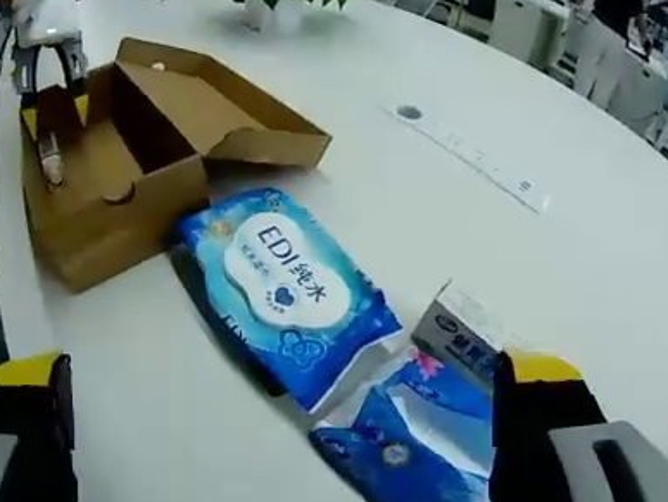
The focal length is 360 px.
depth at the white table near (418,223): 38.4 cm
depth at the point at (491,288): 34.0 cm
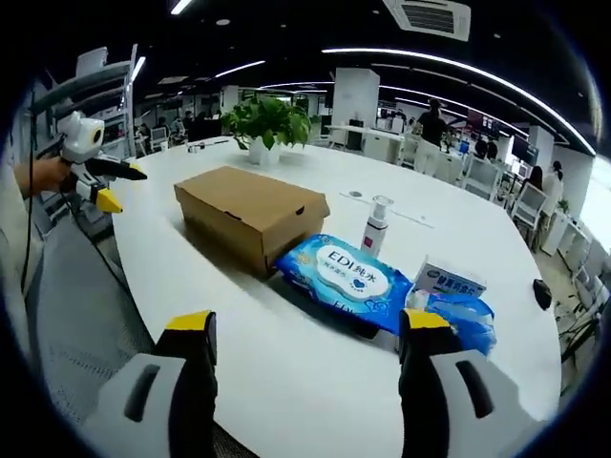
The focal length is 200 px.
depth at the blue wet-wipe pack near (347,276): 25.4 cm
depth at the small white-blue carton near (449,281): 23.4 cm
